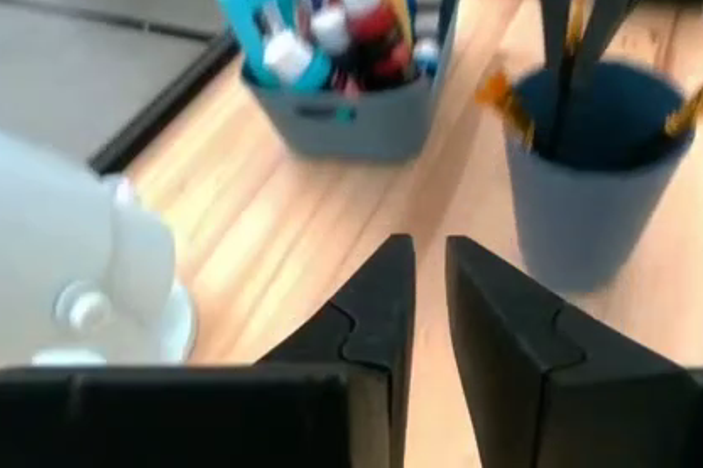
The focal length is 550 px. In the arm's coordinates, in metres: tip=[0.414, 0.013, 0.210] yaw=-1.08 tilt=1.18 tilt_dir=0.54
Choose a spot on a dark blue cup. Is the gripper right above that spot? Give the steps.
Dark blue cup: at (585, 196)
Going straight down, the gripper lands: below the picture
Offset right in the picture ≈ 0.069 m
Offset up in the picture ≈ 0.102 m
Picture right, in the arm's axes = (cos(yaw), sin(yaw)) = (cos(-1.08), sin(-1.08)) = (0.471, -0.882)
Picture up, in the arm's axes = (-sin(yaw), cos(yaw)) = (0.882, 0.471)
Move = offset right × picture right + offset up × picture up = 0.069 × (0.471, -0.882) + 0.102 × (0.882, 0.471) = (0.122, -0.013) m
Target = tip + move = (0.414, 0.013) + (0.122, -0.013) = (0.536, 0.000) m
Distance to move = √(0.122² + (-0.013)²) = 0.123 m
Lined up (within 0.02 m)? 0.123 ≥ 0.02, so no
